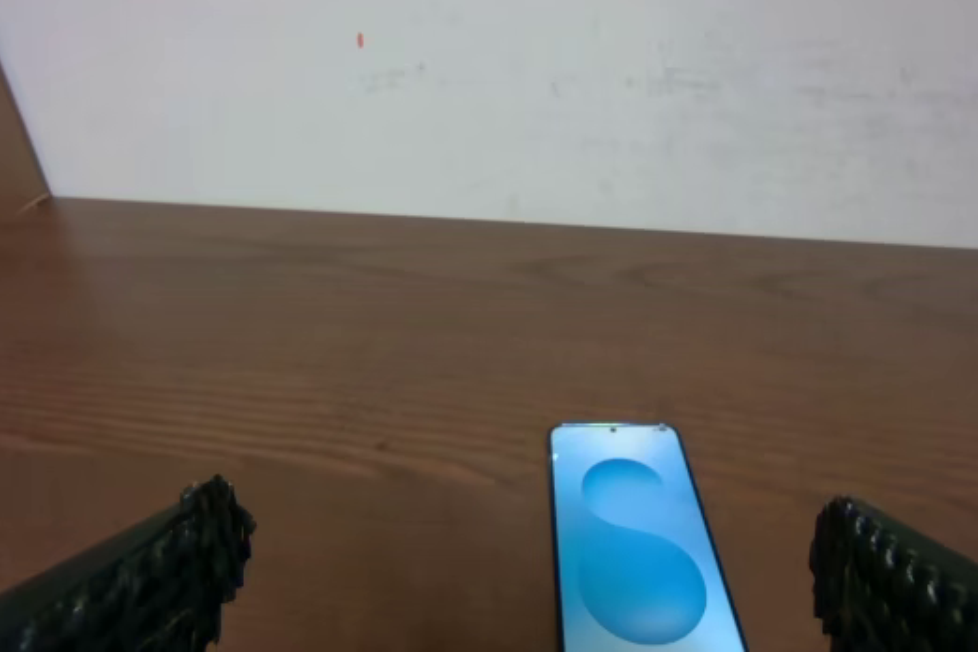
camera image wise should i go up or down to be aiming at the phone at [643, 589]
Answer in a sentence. To face the phone at [643, 589] head-on, the arm should shift in its camera frame down.
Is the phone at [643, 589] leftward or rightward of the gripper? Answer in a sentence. The side of the gripper that the phone at [643, 589] is on is the right.
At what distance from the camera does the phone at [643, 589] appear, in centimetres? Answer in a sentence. The distance between the lens and the phone at [643, 589] is 26.1 cm.
